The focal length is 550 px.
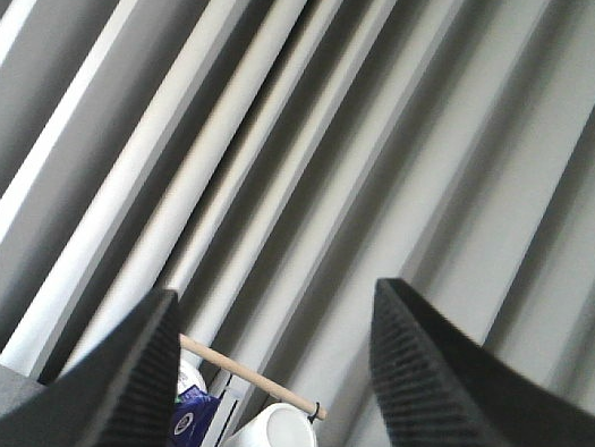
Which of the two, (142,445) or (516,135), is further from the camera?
(516,135)

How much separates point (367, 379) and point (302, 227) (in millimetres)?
253

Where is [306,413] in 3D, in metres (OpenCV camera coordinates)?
(0.011, 0.228, 0.694)

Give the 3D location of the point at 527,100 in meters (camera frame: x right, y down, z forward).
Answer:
(0.388, -0.208, 0.940)

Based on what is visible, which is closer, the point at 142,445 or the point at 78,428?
the point at 78,428

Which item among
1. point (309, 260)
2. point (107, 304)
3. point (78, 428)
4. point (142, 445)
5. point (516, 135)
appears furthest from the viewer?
point (516, 135)

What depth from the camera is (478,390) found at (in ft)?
0.260

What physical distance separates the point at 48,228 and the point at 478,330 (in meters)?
0.670

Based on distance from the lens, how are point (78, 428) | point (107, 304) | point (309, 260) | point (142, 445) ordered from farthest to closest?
1. point (309, 260)
2. point (107, 304)
3. point (142, 445)
4. point (78, 428)

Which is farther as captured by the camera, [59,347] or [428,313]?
[59,347]

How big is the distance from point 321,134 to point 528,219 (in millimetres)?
358

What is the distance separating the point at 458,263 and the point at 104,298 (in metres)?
0.556

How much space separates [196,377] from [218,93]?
1.466 ft

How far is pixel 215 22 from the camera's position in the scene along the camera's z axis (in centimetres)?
81.9

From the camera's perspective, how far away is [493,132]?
940 mm

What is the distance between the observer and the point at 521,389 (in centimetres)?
8.0

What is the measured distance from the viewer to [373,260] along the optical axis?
0.891 m

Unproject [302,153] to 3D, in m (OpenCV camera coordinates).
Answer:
(0.007, -0.107, 0.848)

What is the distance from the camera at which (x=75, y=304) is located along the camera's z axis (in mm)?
791

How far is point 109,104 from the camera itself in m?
0.815

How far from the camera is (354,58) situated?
861 mm

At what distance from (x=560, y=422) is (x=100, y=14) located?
92.0cm

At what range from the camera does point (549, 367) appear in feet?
3.042
